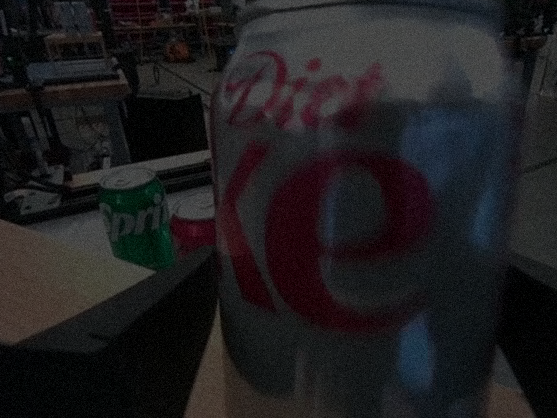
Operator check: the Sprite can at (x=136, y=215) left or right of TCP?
left
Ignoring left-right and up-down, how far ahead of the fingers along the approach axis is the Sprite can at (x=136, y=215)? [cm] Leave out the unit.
26.1
